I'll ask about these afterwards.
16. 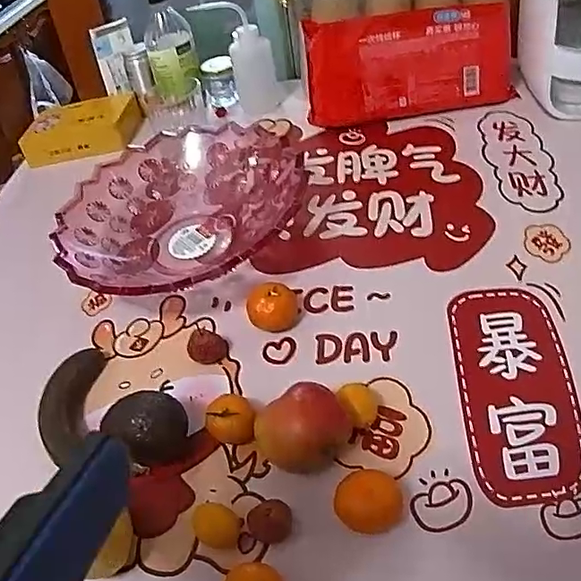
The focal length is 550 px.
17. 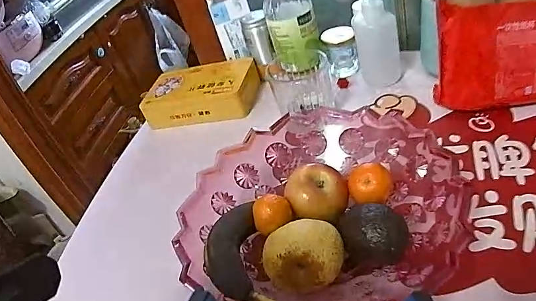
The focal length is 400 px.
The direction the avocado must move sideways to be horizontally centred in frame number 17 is left.
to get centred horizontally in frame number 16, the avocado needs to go right.
